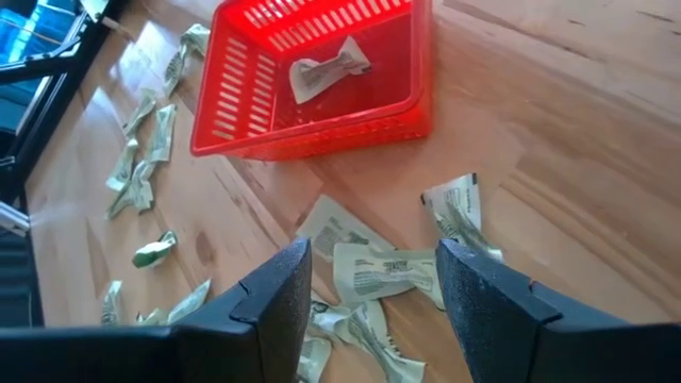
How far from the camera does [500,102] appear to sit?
6.93 inches

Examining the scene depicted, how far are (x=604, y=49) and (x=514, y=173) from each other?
0.223ft

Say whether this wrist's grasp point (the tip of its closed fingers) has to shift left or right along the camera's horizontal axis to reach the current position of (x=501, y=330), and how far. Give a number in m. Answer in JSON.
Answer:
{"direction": "right", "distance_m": 0.021}

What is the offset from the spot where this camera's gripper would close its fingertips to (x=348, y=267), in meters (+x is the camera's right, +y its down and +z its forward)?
(-0.010, 0.023, 0.085)

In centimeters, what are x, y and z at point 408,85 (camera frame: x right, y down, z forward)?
(3.6, -6.4, 20.6)

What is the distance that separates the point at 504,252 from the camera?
0.524ft

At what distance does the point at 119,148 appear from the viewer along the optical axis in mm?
404

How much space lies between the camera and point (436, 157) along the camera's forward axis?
0.617ft

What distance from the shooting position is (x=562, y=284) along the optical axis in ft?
0.475

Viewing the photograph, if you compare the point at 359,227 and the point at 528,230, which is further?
the point at 359,227

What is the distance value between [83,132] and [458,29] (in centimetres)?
51.2

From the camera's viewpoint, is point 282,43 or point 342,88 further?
point 282,43

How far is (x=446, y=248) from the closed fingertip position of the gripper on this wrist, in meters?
0.021

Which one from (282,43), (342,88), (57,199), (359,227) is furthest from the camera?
(57,199)

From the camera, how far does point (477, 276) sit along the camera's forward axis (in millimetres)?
79

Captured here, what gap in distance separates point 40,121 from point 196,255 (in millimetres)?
464

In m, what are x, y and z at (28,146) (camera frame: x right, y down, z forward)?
(-0.502, -0.073, 0.539)

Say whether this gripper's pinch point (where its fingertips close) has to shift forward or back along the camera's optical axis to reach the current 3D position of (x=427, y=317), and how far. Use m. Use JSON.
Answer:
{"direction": "forward", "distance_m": 0.063}

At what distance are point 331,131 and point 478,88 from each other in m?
0.082

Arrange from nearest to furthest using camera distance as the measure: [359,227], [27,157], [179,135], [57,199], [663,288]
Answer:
[663,288], [359,227], [179,135], [57,199], [27,157]

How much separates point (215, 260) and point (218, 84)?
5.14 inches

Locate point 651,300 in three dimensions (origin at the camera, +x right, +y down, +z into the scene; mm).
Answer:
(115, 41, 129)

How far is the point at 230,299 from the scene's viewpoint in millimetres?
67

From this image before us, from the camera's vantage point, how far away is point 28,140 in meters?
0.539

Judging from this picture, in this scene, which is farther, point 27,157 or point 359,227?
point 27,157

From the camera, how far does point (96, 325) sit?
339 mm

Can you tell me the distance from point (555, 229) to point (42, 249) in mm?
590
